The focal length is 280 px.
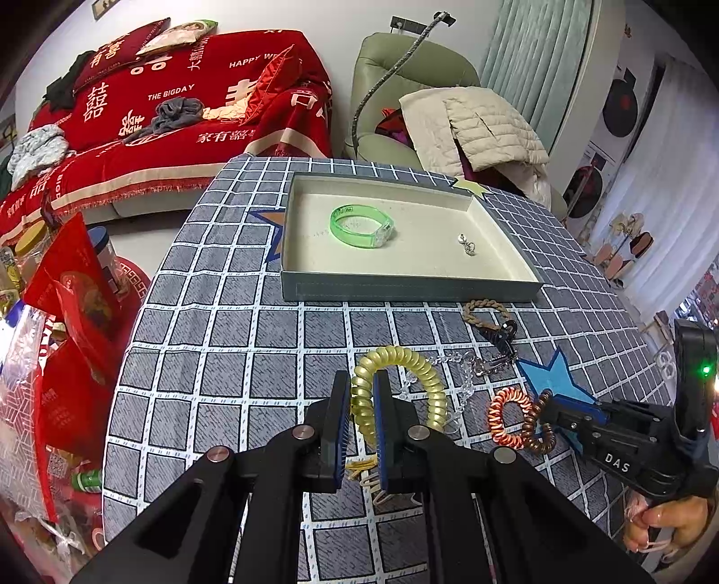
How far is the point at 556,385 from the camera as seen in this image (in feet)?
0.753

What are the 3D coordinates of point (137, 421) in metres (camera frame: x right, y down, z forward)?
(-0.166, 0.083, 0.140)

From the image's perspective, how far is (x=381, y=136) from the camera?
0.835 meters

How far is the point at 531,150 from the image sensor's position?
0.706m

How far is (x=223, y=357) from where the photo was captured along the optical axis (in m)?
0.193

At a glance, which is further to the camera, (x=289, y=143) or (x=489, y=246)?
(x=289, y=143)

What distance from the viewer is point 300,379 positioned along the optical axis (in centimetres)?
19.6

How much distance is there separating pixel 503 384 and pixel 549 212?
0.596 meters

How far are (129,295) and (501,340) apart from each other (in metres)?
0.648

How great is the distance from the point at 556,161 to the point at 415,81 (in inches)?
34.33

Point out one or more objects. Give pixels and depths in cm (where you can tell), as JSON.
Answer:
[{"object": "cream puffer jacket", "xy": [485, 126], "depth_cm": 63.8}, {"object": "red wedding throw", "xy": [168, 73]}, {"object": "green armchair", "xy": [404, 72], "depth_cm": 98.2}]

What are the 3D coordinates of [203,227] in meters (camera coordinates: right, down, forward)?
(-0.191, -0.096, 0.283)

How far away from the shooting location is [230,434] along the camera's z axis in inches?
6.20

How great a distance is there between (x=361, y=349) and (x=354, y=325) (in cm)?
2.6

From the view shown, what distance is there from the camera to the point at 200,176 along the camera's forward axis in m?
0.847

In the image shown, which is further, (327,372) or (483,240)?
(483,240)

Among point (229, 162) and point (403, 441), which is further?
point (229, 162)

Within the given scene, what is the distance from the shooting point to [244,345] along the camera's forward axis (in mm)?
204
